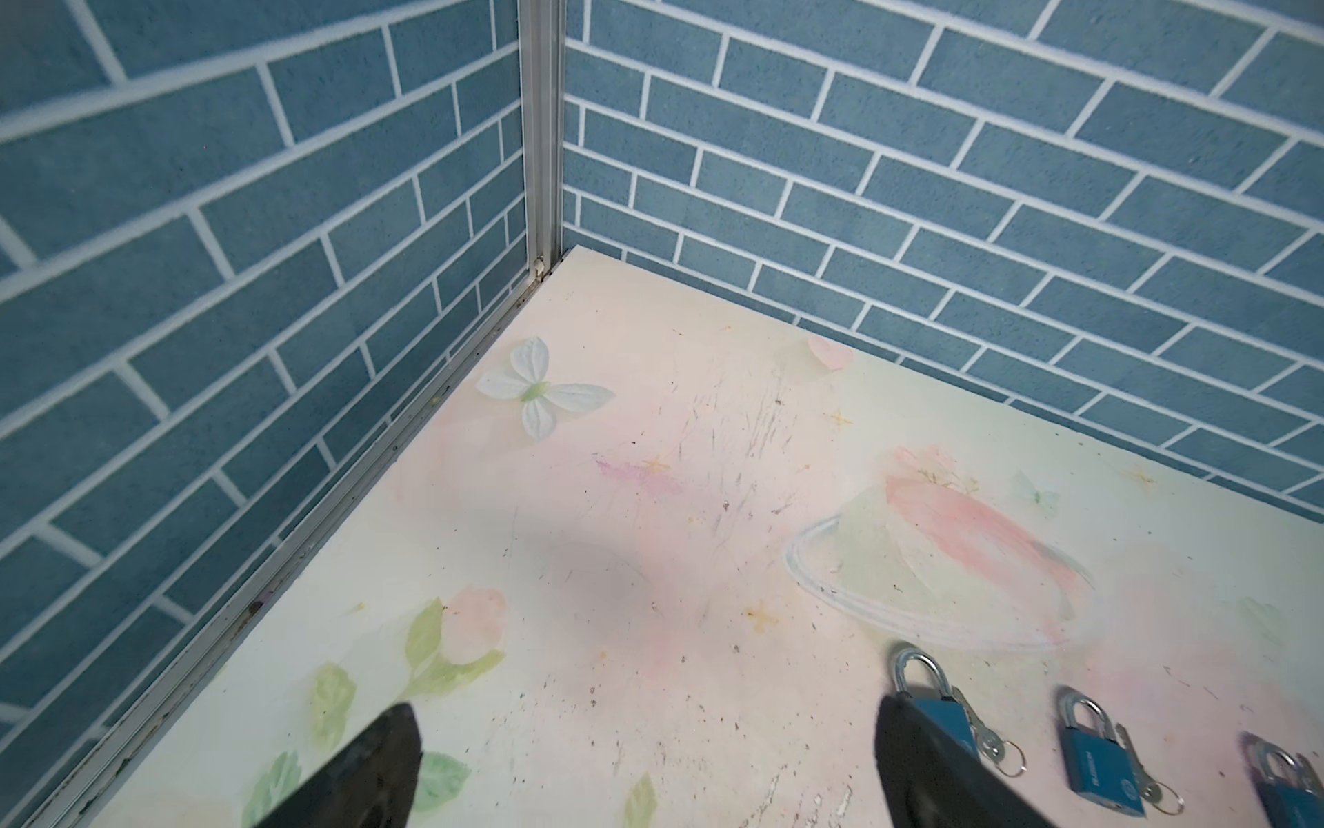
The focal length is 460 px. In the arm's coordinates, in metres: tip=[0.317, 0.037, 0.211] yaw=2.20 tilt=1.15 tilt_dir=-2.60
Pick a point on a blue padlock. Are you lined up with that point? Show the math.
Blue padlock: at (1100, 774)
Where the gripper would land, going straight down: (565, 802)
Error right in the picture ≈ 0.336 m
Error up in the picture ≈ 0.013 m
Picture right, in the arm's axes = (cos(yaw), sin(yaw)) = (cos(2.20), sin(2.20)) = (-0.589, 0.808)
Picture up, in the arm's axes = (-sin(yaw), cos(yaw)) = (-0.808, -0.589)
Move = error right × picture right + error up × picture up = 0.336 × (-0.589, 0.808) + 0.013 × (-0.808, -0.589) = (-0.208, 0.264) m
New position = tip + move = (0.317, 0.037) + (-0.208, 0.264) = (0.109, 0.301) m
Length of the move = √((-0.208)² + 0.264²) = 0.336 m
Lined up (within 0.02 m)? 0.336 ≥ 0.02, so no
